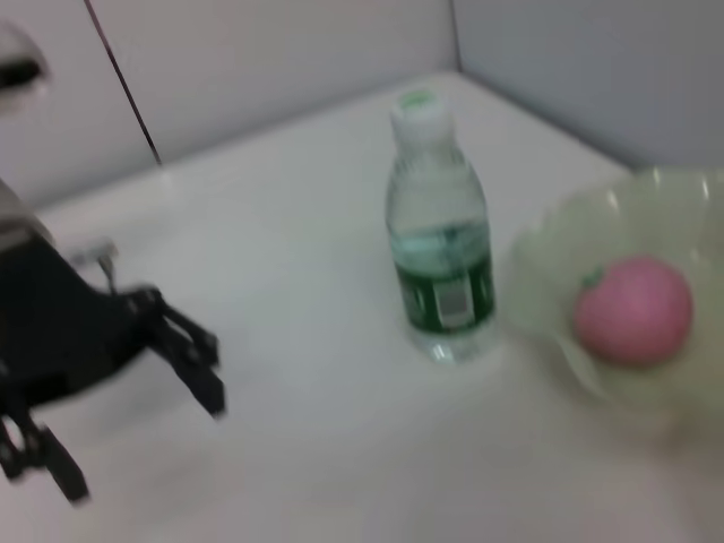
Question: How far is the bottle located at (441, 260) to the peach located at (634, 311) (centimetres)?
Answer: 11.0 centimetres

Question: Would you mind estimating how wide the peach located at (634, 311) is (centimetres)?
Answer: 6.6 centimetres

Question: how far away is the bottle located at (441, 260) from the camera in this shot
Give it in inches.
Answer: 15.3 inches

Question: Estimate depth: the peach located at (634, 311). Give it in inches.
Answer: 15.1 inches

